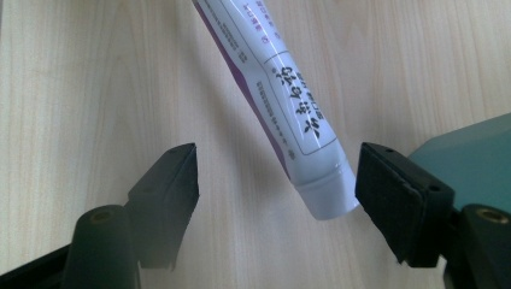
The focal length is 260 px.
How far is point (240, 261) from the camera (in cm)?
17.2
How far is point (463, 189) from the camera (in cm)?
14.2
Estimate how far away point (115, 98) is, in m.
0.172
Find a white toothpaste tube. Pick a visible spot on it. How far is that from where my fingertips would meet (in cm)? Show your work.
Where the fingertips would meet: at (275, 159), depth ≈ 11.2 cm
White toothpaste tube: at (240, 24), depth ≈ 11.7 cm
Ahead = object depth - fingertip depth = 11.7 - 11.2 = 0.5 cm
Right of the fingertips ≈ -1.5 cm
Down from the fingertips ≈ -6.0 cm
Distance = √(ahead² + right² + down²) = √(0.5² + (-1.5)² + (-6.0)²) = 6.2 cm
